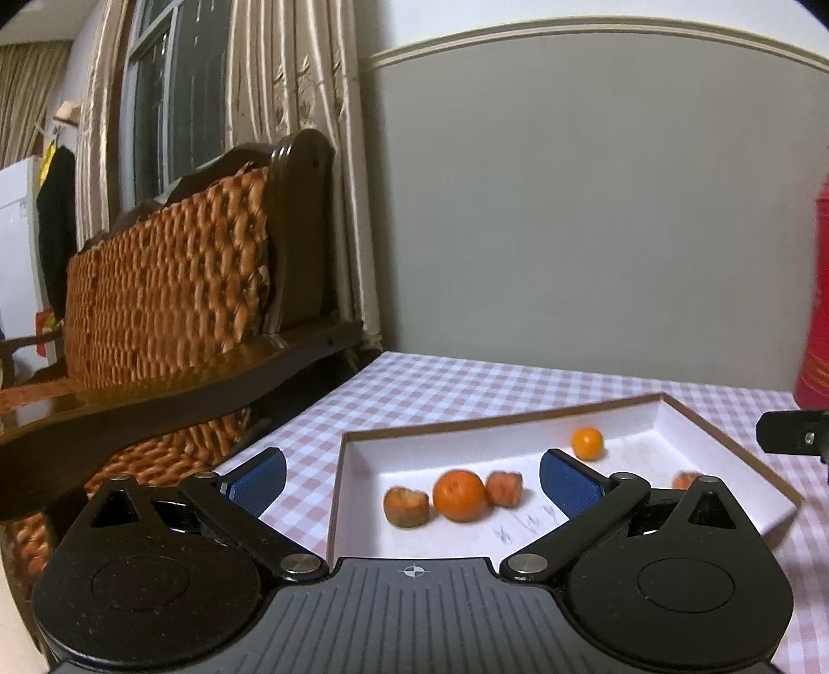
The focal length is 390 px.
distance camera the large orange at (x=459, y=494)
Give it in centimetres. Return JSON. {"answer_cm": 25.8}
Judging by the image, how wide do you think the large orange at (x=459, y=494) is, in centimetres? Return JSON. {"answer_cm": 3.9}
